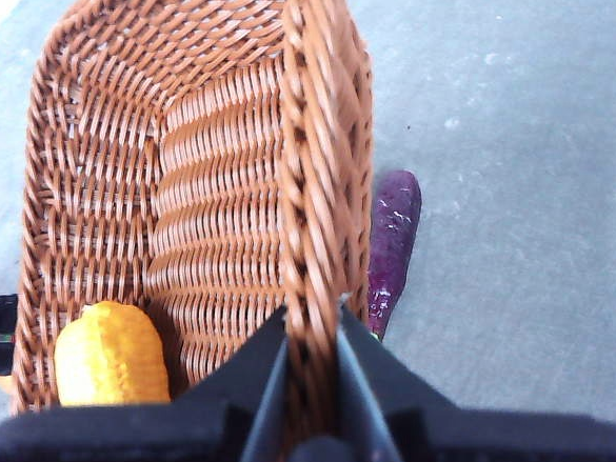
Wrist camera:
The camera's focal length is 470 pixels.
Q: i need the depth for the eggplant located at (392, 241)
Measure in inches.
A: Approximately 14.8 in.
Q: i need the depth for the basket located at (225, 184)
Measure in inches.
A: Approximately 8.7 in.
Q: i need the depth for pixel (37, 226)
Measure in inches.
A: Approximately 9.2 in.
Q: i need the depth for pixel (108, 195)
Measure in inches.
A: Approximately 9.9 in.
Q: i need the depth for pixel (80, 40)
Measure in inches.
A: Approximately 9.2 in.
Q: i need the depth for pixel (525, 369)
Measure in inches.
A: Approximately 13.2 in.
